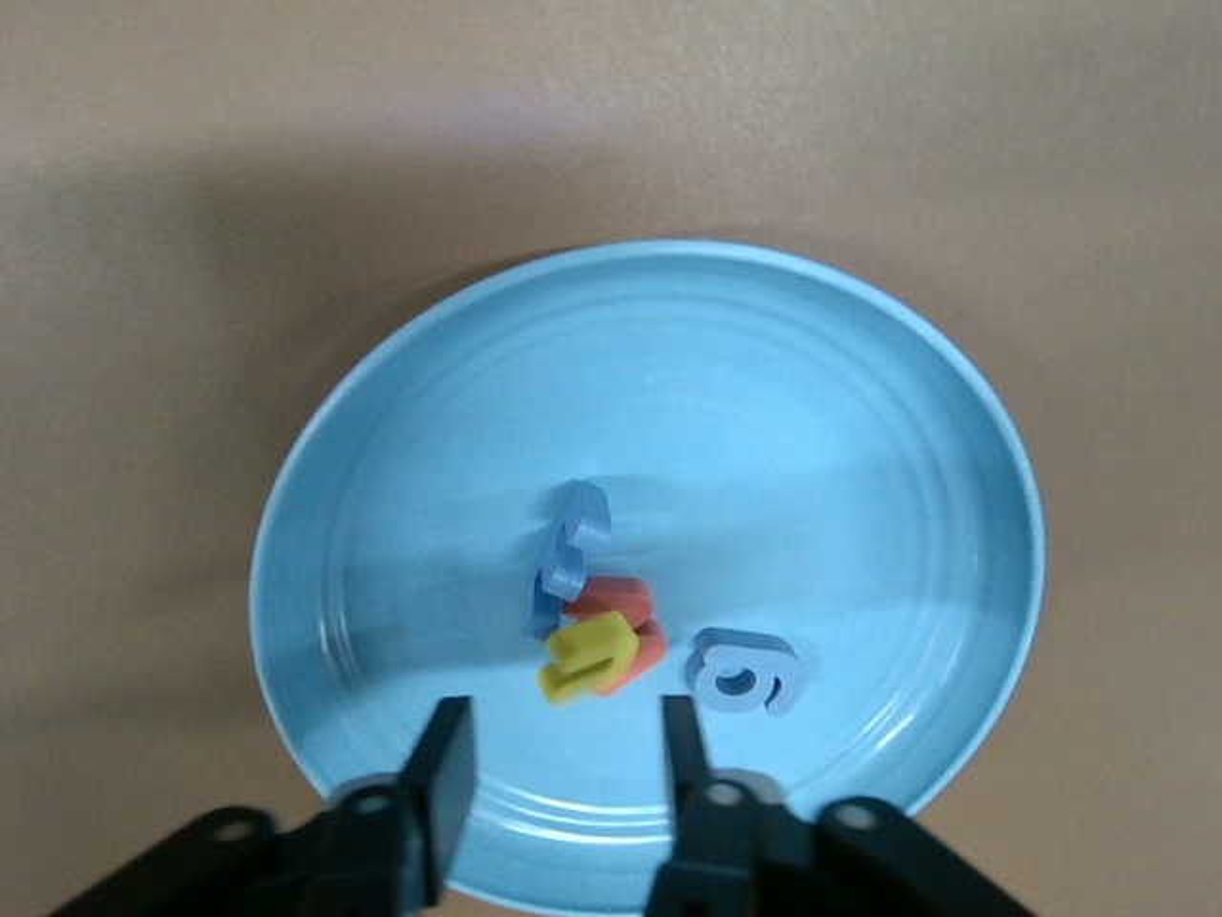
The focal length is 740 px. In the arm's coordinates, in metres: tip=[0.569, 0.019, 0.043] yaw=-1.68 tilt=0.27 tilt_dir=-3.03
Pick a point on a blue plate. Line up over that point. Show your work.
Blue plate: at (812, 472)
Going straight down, the gripper lands at: (565, 660)
Error right in the picture ≈ 0.066 m
Error up in the picture ≈ 0.040 m
Picture right, in the arm's axes = (cos(yaw), sin(yaw)) = (cos(-1.68), sin(-1.68)) = (-0.109, -0.994)
Picture up, in the arm's axes = (-sin(yaw), cos(yaw)) = (0.994, -0.109)
Move = error right × picture right + error up × picture up = 0.066 × (-0.109, -0.994) + 0.040 × (0.994, -0.109) = (0.033, -0.070) m
Target = tip + move = (0.569, 0.019) + (0.033, -0.070) = (0.602, -0.051) m
Distance to move = √(0.033² + (-0.070)²) = 0.077 m
Lined up before moving (within 0.02 m)? 0.077 ≥ 0.02, so no
